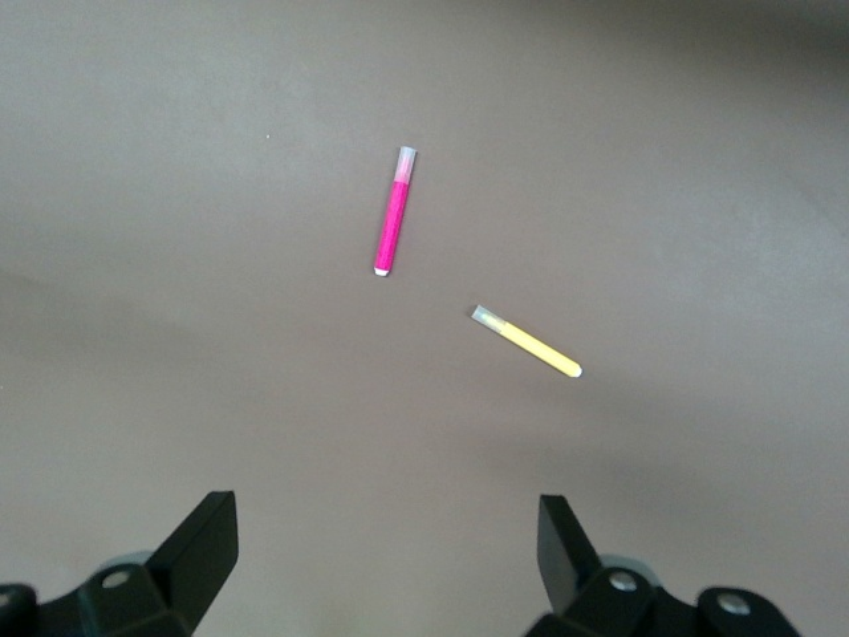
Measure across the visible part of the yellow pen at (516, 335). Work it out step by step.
Actual size ≈ 13.7 cm
Endpoints: (472, 309), (580, 374)
Size in the image = √((580 − 472)² + (374 − 309)²) = 126 px
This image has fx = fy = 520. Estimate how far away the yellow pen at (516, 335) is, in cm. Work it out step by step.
Distance from the camera = focal length × actual size ÷ size in the image = 520 × 13.7 ÷ 126 = 56.5 cm
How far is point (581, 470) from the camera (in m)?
0.578
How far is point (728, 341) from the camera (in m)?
0.548
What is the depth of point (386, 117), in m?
0.525
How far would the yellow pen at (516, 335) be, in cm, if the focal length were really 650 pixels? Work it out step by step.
Distance from the camera = focal length × actual size ÷ size in the image = 650 × 13.7 ÷ 126 = 70.7 cm
